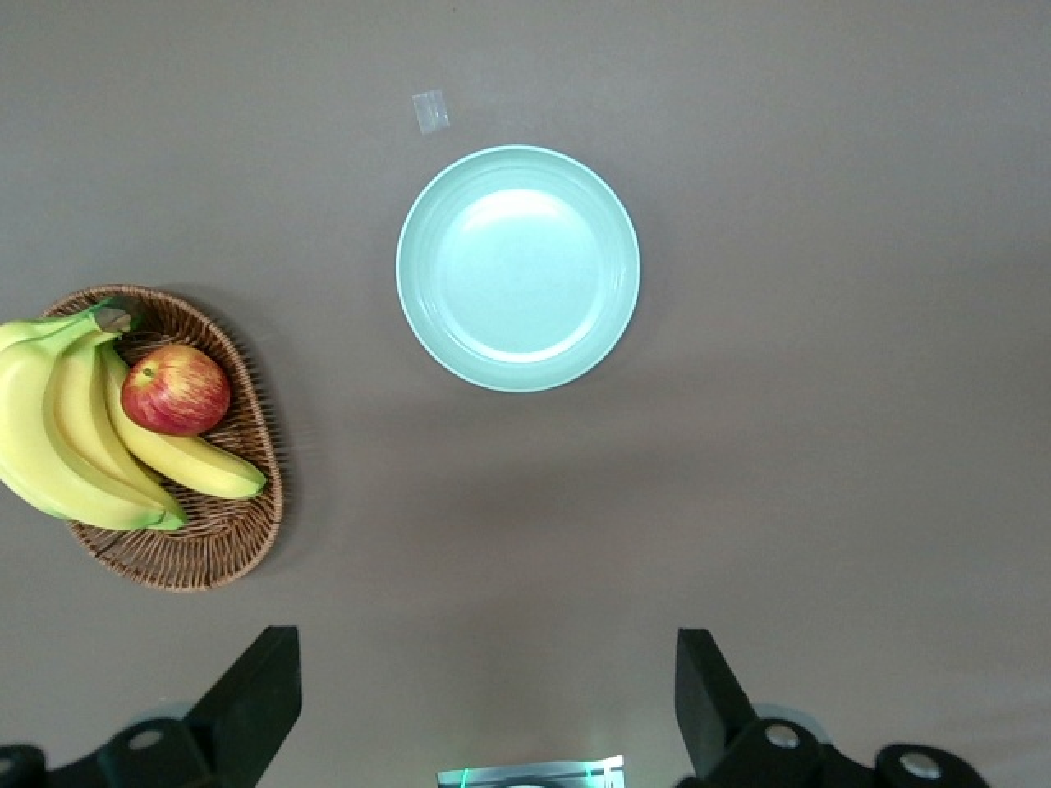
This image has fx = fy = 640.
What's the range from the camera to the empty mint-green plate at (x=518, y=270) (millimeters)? Close to 533 millimeters.
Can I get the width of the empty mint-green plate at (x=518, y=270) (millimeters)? 199 millimeters wide.
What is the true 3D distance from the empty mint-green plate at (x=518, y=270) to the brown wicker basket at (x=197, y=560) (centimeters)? I get 39.7 centimeters.
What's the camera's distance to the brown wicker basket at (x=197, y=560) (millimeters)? The depth is 586 millimeters.
